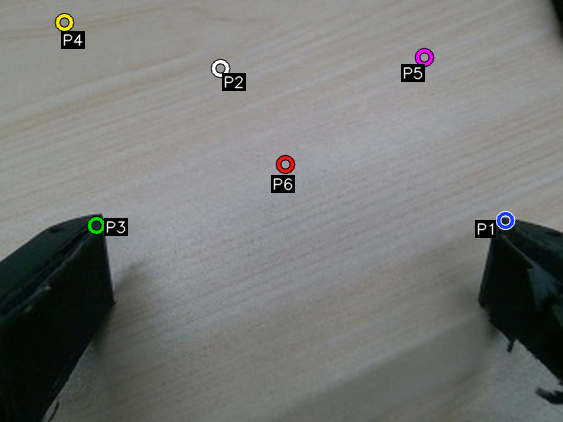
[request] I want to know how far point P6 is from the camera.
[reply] 11.7 cm
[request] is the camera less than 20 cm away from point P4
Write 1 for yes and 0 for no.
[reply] 1
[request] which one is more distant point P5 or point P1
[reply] point P5
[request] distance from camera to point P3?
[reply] 8.0 cm
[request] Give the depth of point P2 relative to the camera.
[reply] 13.4 cm
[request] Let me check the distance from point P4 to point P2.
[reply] 6.6 cm
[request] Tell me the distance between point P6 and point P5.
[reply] 6.8 cm
